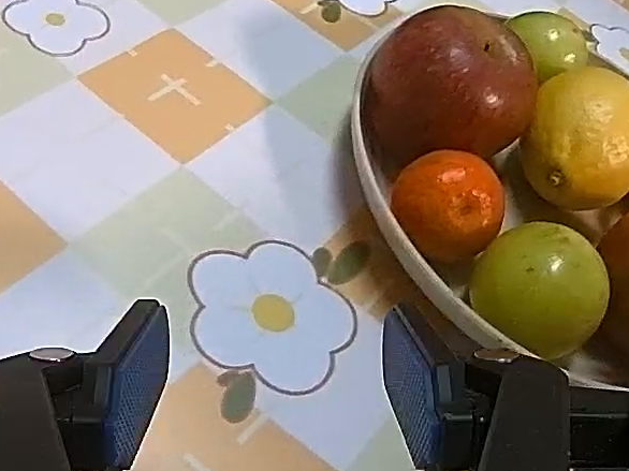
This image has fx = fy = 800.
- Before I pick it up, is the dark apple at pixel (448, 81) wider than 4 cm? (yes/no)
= yes
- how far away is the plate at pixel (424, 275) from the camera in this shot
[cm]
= 24.8
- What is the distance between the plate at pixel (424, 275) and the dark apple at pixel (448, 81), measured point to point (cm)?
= 7.0
